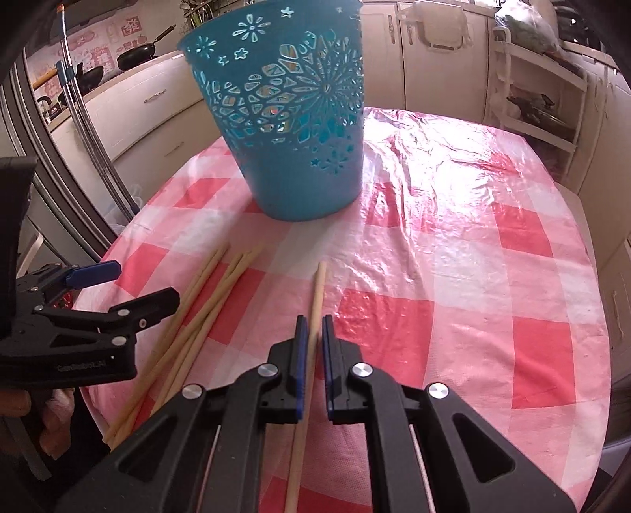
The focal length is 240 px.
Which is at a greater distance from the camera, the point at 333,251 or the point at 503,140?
the point at 503,140

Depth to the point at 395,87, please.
81.0cm

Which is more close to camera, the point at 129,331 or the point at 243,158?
the point at 129,331

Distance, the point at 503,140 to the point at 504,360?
31.7cm

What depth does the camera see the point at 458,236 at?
15.3cm

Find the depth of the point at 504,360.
9.4cm

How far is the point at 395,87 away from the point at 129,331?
116.7cm

